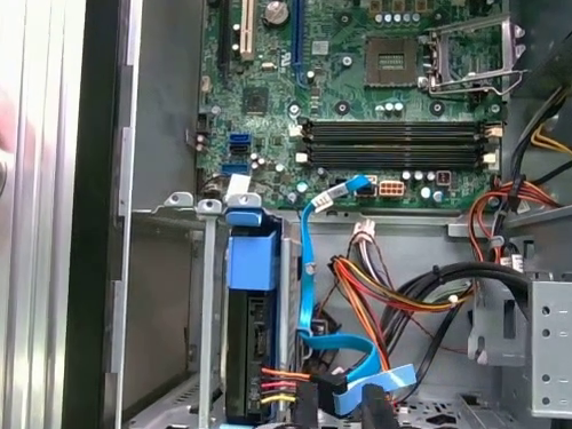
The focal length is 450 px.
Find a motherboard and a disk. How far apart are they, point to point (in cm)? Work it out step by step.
Motherboard: at (371, 66), depth ≈ 36.8 cm
Disk: at (251, 318), depth ≈ 22.8 cm
Gap in the image plane ≈ 19.6 cm
Depth gap = 36.8 - 22.8 = 14.0 cm
Total distance = √(gap in the image plane² + depth gap²) = √(19.6² + 14.0²) = 24.1 cm
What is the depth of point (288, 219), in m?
0.372
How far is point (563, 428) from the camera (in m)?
0.213
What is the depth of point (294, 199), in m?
0.367
